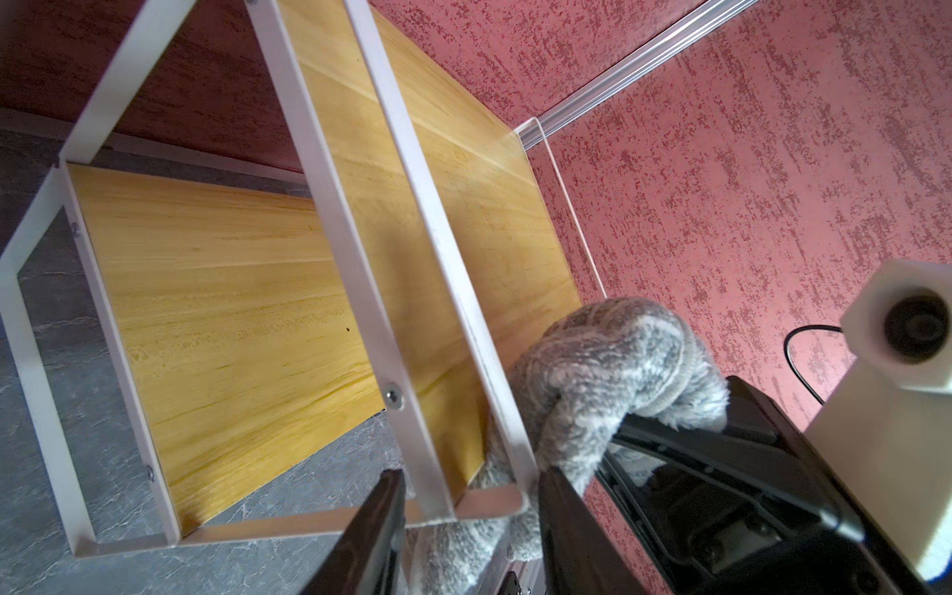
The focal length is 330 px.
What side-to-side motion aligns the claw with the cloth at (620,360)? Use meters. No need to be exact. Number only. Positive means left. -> -0.04
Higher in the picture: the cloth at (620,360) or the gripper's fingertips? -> the cloth at (620,360)
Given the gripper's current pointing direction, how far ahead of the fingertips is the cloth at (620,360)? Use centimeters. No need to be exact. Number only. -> 2
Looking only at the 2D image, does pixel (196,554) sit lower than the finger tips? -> yes
